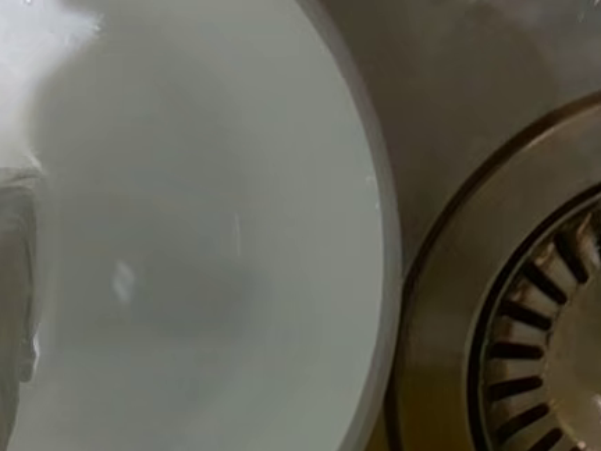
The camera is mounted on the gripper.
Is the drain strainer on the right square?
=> No, the drain strainer is round.
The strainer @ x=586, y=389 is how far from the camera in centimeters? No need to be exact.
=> 19 cm
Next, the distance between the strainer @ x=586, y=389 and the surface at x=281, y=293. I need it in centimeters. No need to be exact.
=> 8 cm
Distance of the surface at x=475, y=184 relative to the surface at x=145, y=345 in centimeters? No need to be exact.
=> 7 cm
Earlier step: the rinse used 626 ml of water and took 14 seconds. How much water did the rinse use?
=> The rinse used 626 ml of water.
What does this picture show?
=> It is a close-up of a large, round white dish beside a metal drain with slots in a sink.
